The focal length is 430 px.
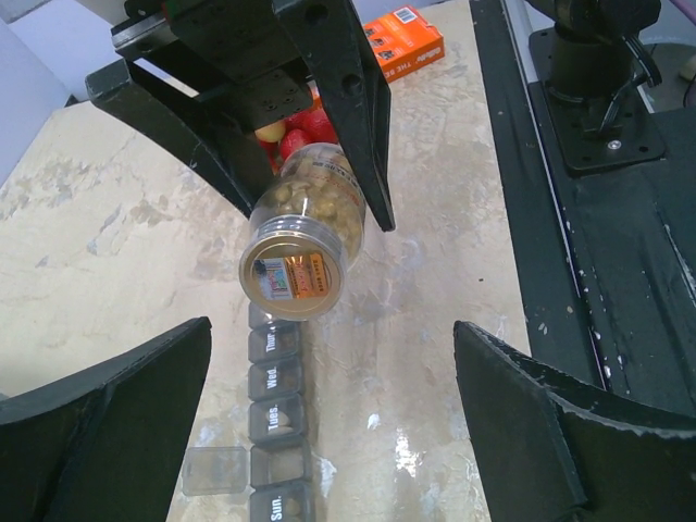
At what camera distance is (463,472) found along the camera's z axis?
0.255 m

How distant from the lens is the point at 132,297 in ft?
1.385

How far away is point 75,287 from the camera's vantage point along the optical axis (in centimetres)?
45.6

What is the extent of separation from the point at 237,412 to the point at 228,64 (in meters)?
0.246

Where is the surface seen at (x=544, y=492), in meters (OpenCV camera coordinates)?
(0.037, 0.044, 0.082)

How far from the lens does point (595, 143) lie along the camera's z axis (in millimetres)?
342

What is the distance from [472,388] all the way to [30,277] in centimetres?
55.1

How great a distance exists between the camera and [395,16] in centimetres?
51.3

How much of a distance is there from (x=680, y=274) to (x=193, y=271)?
39.8cm

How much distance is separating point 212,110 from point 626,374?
0.277 meters

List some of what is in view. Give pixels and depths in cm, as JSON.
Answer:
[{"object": "cap", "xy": [294, 277], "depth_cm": 15.8}]

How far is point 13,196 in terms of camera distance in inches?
23.91

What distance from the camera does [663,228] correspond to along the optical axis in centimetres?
29.3

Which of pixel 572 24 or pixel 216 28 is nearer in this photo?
pixel 216 28

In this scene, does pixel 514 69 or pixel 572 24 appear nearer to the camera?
pixel 572 24

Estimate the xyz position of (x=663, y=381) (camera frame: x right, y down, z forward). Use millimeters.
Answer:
(181, 68, 246)

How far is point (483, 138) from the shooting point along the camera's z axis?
1.304 feet

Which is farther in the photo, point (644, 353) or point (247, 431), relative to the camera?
point (247, 431)
